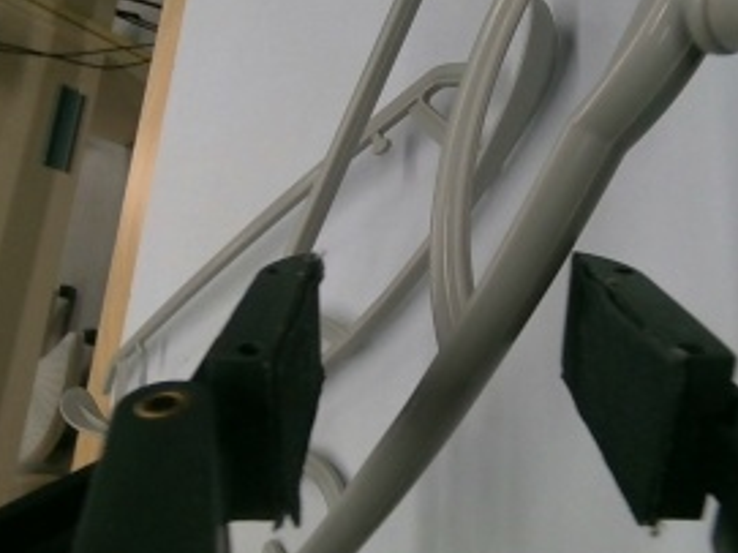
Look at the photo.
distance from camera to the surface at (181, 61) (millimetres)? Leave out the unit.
492

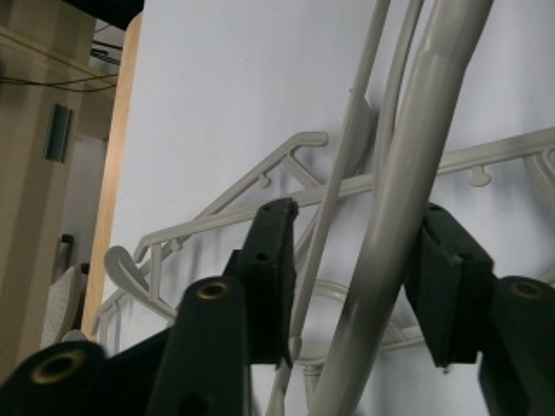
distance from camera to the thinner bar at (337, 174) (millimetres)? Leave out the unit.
231

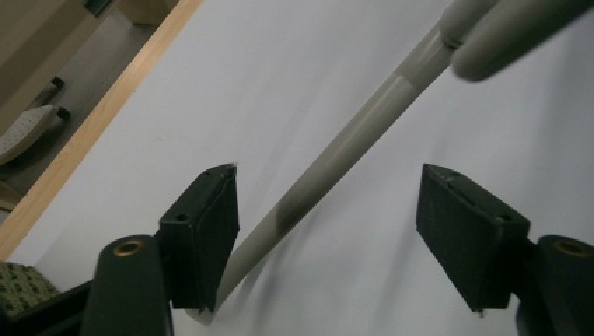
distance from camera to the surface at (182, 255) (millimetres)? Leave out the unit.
72

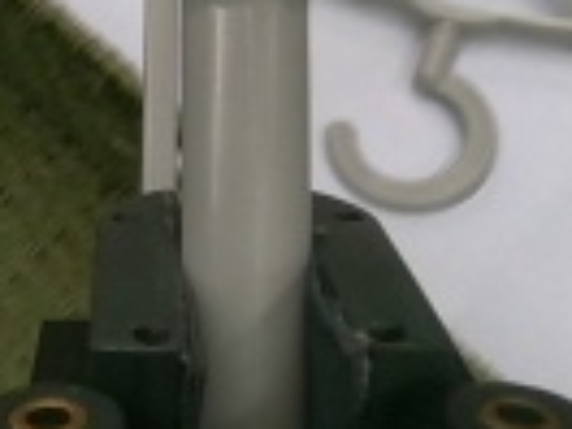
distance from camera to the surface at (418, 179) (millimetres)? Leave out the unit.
378

